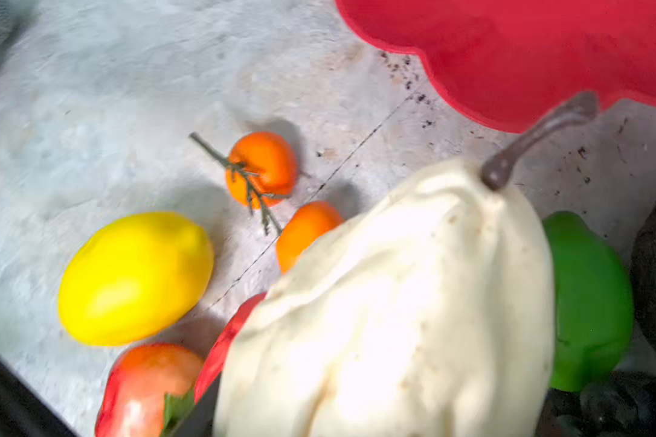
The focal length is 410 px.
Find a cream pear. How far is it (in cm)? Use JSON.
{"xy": [383, 353], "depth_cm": 6.0}
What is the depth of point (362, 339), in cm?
6.2
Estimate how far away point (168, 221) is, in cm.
22.2
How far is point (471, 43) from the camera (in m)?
0.224
